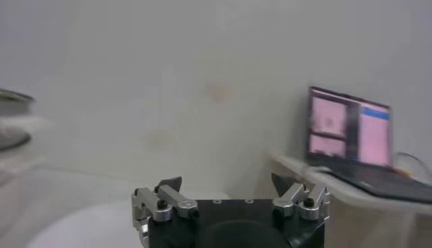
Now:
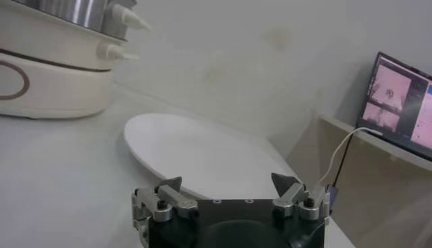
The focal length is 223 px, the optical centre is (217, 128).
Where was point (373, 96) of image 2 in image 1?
[315, 128]
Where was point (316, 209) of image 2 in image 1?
on the gripper
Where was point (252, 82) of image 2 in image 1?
[195, 137]
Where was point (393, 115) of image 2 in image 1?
[337, 142]
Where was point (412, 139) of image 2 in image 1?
[361, 160]
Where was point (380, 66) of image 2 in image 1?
[314, 98]
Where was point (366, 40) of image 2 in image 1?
[295, 77]
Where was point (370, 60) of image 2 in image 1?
[305, 94]
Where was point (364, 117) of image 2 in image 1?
[312, 150]
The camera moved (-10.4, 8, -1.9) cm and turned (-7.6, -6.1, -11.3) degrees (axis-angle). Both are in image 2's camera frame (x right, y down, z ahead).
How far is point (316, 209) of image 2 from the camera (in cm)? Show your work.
Same point in image 1: it moves with the camera, so can't triangulate
Depth ≈ 14.7 cm
